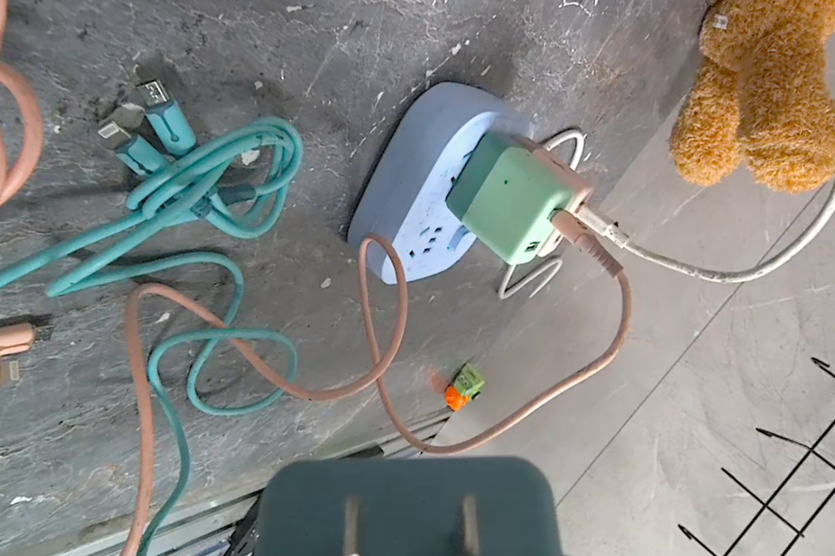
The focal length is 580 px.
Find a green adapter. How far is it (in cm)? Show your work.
Location: (514, 185)
Edges: (466, 162), (552, 226)
Size in pixels = √((552 − 466)² + (226 − 162)²) = 107 px
True size ≈ 4.9 cm
Depth = focal length × true size / size in pixels = 580 × 4.9 / 107 = 26.6 cm
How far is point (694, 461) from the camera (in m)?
0.69
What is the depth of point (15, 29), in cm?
13.2
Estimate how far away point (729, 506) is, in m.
0.67
